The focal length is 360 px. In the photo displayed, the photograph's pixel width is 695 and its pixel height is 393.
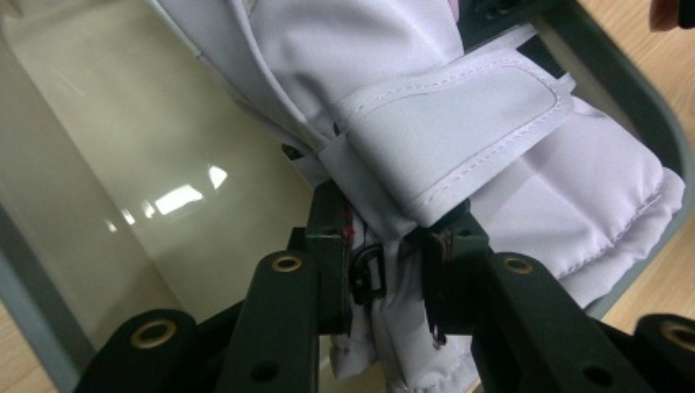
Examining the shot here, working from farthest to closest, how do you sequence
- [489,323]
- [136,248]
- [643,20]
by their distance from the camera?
[643,20] → [136,248] → [489,323]

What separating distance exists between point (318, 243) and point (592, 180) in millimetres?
82

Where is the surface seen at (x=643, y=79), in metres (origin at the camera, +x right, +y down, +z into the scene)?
(0.109, -0.044, 0.130)

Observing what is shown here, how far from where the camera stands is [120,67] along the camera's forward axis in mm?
178

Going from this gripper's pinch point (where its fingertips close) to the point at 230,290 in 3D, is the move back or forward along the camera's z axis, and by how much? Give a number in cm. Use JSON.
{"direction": "forward", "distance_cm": 4.8}

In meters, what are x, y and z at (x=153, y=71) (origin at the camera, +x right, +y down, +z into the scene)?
(-0.100, -0.065, 0.181)

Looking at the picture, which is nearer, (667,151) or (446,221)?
(446,221)

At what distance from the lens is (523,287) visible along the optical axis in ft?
0.21

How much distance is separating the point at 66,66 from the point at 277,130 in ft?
0.47

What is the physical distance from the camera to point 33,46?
0.17 metres

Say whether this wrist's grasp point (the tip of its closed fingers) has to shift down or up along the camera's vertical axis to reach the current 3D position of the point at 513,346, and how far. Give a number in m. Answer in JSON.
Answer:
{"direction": "down", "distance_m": 0.017}

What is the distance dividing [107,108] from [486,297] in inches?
7.35

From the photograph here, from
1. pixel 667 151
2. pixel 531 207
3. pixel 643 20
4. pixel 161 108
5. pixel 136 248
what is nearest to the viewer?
pixel 531 207

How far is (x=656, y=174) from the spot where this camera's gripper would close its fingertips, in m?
0.09

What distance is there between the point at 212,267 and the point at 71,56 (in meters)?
0.13

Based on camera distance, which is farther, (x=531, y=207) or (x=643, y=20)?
(x=643, y=20)

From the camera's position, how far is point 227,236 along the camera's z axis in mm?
167

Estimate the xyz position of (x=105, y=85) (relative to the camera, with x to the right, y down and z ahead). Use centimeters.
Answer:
(-11.9, -5.5, 17.4)

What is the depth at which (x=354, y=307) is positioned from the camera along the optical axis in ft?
0.30

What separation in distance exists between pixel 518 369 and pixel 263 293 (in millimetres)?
45

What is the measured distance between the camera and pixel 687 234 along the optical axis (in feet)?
0.75

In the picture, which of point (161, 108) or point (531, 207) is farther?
point (161, 108)

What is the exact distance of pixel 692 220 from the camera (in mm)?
232

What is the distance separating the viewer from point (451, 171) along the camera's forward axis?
73mm

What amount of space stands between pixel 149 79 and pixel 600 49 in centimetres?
20.1

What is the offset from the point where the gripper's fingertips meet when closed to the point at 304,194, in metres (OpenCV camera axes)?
(-0.032, -0.009, 0.067)

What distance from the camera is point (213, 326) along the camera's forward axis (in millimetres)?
67
